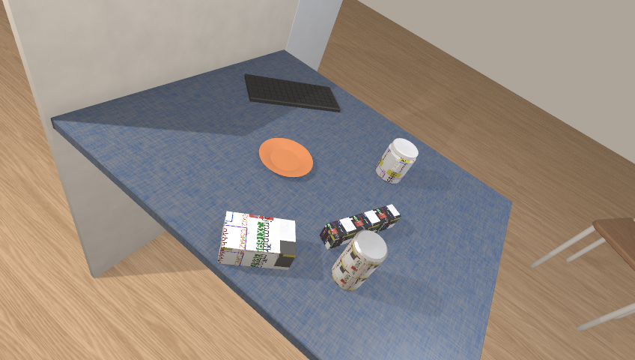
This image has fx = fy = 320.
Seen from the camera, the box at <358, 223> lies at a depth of 70.3 cm.
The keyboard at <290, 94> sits 102.2 cm from the camera.
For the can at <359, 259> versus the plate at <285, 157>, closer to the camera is the can.
